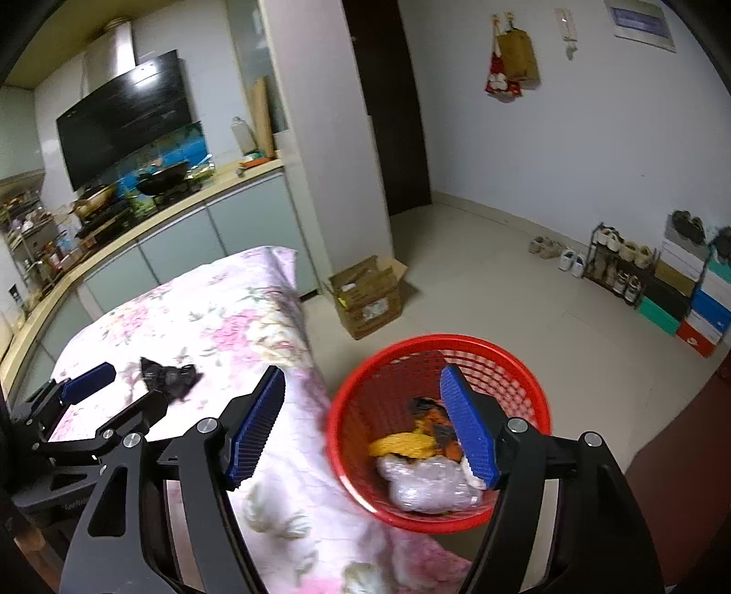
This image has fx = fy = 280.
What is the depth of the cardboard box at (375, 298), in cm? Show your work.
Actual size ≈ 29.4 cm
Edges: (358, 263), (387, 322)
Apparent size = √((387 − 358)² + (322 − 263)²) = 66 px
Distance = focal length × actual size / apparent size = 280 × 29.4 / 66 = 124.7 cm
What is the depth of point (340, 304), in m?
1.150
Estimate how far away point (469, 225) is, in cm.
193.6
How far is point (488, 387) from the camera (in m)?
0.293
